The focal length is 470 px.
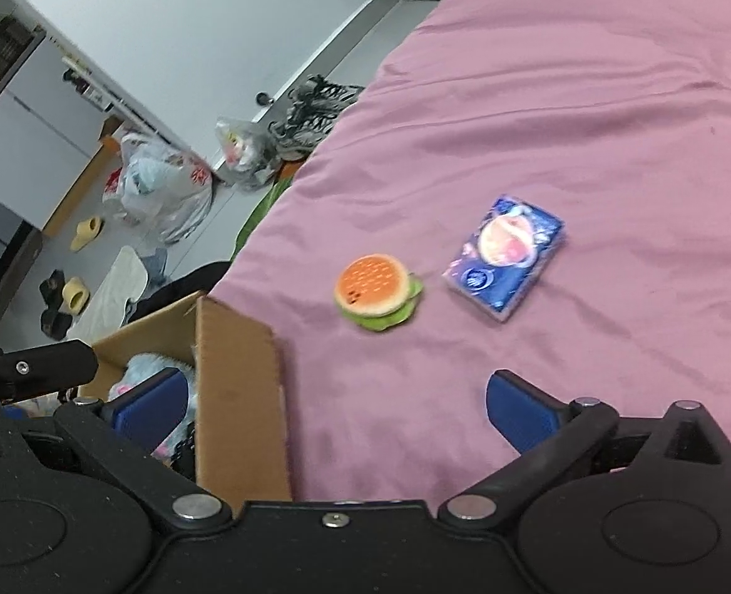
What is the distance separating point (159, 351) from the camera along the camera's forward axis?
363 mm

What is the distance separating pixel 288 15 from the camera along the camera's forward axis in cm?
122.4

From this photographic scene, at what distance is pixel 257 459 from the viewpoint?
28.8cm

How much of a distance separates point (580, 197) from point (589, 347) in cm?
10.5

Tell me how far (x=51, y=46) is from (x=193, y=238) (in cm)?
140.8

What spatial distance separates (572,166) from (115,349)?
15.38 inches

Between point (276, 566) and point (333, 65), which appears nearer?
point (276, 566)

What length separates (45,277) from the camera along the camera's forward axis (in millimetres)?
1926

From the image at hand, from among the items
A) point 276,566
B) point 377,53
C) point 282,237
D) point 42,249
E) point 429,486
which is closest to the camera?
point 276,566

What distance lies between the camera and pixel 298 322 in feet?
1.248

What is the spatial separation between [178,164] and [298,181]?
37.12 inches

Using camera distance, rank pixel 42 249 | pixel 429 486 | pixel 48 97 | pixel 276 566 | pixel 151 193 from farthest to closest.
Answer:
pixel 42 249, pixel 48 97, pixel 151 193, pixel 429 486, pixel 276 566

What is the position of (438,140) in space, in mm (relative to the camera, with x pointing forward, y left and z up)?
(369, -61, 128)

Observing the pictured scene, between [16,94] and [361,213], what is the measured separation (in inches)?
88.03

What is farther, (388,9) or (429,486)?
(388,9)

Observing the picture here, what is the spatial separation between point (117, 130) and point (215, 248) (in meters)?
0.739

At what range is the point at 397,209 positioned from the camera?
369 mm

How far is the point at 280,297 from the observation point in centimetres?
39.7

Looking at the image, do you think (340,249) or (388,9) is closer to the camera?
(340,249)

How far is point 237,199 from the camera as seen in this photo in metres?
1.318

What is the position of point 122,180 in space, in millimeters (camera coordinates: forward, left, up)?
(1264, 743, 348)

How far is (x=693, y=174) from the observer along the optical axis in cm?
24.4

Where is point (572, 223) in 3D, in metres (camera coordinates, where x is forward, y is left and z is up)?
(0.285, -0.137, 0.046)
